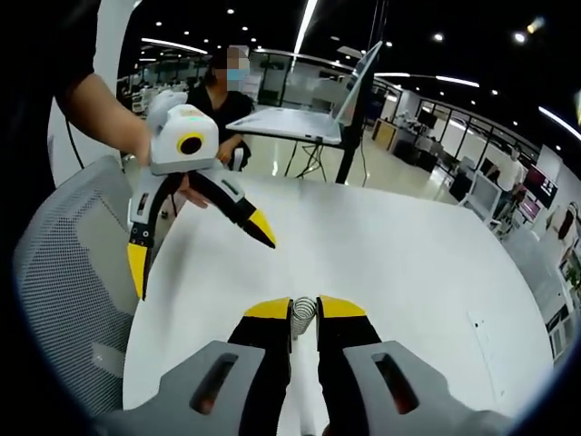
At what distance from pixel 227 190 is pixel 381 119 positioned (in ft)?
18.914

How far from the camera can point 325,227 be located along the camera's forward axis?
38.8 centimetres

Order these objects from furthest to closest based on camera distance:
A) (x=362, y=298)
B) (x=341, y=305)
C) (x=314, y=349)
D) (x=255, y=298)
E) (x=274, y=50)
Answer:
1. (x=274, y=50)
2. (x=362, y=298)
3. (x=255, y=298)
4. (x=314, y=349)
5. (x=341, y=305)

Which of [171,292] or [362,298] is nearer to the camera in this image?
[171,292]

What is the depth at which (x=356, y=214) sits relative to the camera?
0.447 metres

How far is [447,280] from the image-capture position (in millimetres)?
314

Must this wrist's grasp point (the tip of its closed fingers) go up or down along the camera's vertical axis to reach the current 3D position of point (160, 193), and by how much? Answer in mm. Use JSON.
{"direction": "up", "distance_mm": 84}

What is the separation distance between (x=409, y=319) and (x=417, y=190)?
341.6 centimetres

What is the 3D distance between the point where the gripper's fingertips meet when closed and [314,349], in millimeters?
122

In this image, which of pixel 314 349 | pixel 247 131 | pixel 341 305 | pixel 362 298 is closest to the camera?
pixel 341 305

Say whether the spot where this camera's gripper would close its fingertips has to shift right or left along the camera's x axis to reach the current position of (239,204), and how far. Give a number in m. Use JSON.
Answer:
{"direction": "left", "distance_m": 0.072}

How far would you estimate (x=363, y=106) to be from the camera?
19.21 inches

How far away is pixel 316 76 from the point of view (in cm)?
442.6

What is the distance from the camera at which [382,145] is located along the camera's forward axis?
15.300 ft

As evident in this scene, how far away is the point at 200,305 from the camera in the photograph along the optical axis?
0.675ft

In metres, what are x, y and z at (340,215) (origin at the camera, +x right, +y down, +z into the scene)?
(0.097, 0.003, 0.431)

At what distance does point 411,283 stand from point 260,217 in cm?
29.6

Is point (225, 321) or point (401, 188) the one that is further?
point (401, 188)

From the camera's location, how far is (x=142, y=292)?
0.372ft

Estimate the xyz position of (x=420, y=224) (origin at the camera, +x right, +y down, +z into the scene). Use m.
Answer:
(0.355, 0.030, 0.477)

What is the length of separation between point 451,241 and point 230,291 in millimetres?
598

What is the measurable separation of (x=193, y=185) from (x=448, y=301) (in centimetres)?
47.9

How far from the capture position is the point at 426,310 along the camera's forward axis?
0.825 ft

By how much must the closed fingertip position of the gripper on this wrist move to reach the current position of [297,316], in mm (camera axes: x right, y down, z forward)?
(-5, 5, -12)

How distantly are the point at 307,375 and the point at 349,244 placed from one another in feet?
0.813

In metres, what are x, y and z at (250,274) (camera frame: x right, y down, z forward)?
(-0.070, 0.088, 0.265)
